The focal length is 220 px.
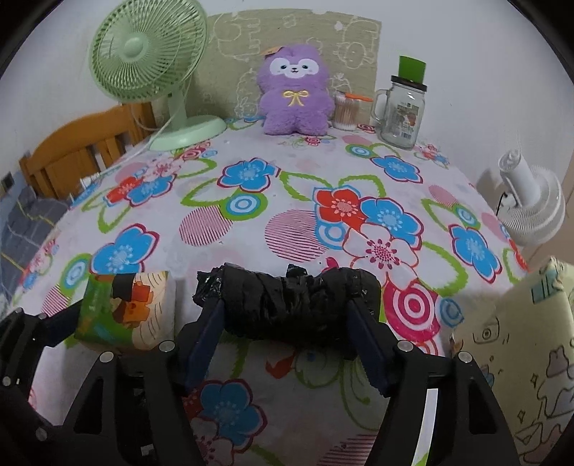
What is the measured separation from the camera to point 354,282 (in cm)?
11.9

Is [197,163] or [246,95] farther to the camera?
[246,95]

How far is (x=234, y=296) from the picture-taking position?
114 millimetres

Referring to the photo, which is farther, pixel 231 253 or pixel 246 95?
pixel 246 95

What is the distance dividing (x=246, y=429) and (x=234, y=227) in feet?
0.529

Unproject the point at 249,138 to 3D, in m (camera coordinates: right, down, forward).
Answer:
(-0.063, -0.189, 0.353)

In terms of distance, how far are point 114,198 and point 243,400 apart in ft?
0.993

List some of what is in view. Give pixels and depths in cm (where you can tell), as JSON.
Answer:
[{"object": "green fan", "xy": [144, 54]}, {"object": "purple plush", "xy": [292, 93], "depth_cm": 31.7}, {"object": "labelled glass jar", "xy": [402, 115]}, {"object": "black plastic roll", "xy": [291, 305], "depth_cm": 11.6}, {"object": "tablecloth", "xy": [287, 201], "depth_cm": 22.3}]

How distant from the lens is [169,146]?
0.339m

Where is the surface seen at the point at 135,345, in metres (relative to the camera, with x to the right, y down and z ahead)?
(-0.083, 0.055, 0.092)

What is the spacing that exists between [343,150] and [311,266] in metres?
0.236

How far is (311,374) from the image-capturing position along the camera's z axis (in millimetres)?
114

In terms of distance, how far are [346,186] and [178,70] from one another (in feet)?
1.017

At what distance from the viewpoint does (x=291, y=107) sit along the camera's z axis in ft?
1.070

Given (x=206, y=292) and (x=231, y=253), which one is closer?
(x=206, y=292)

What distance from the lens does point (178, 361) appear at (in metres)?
0.065

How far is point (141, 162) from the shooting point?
315 millimetres

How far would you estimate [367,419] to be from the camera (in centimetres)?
9.1
